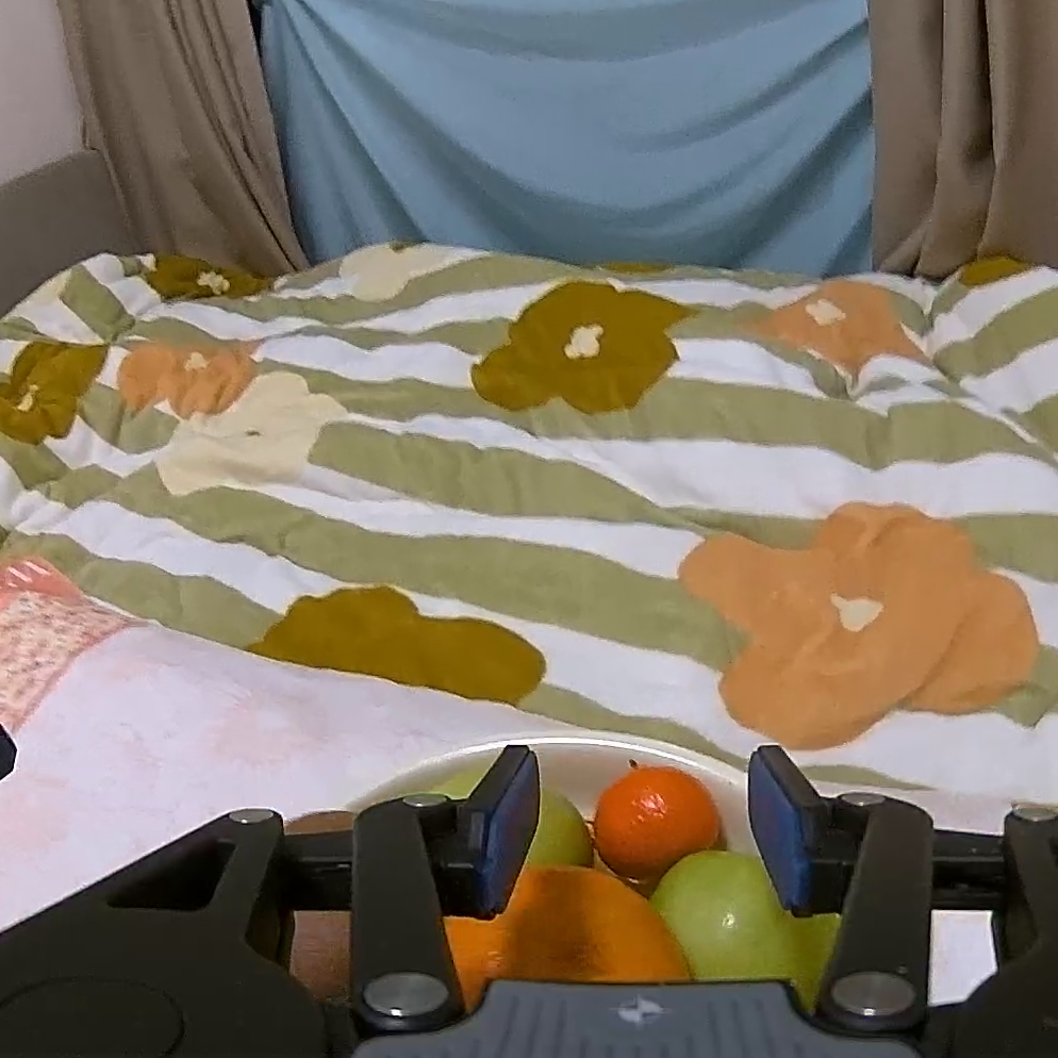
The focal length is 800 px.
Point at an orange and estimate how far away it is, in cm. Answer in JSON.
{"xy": [657, 816], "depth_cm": 22.0}
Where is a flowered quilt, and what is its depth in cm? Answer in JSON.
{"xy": [893, 529], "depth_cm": 64.4}
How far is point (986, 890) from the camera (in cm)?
8.7
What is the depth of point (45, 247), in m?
1.11
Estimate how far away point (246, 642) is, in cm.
62.1
